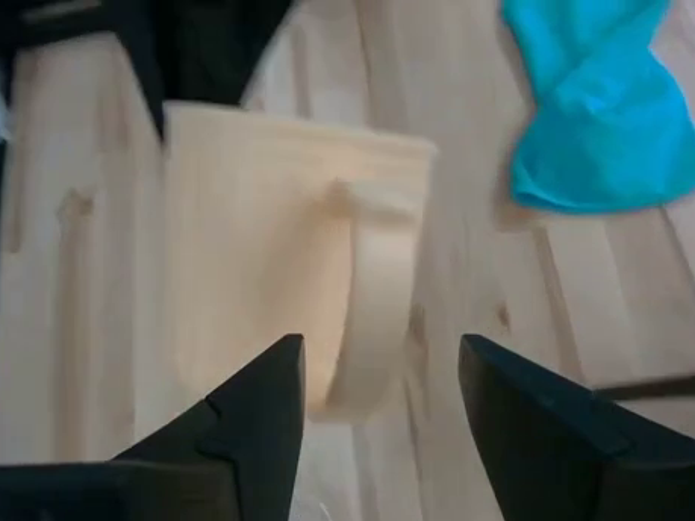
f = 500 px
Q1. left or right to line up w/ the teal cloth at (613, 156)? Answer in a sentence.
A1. To line up with the teal cloth, the gripper must shift right.

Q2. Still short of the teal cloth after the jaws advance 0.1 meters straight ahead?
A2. yes

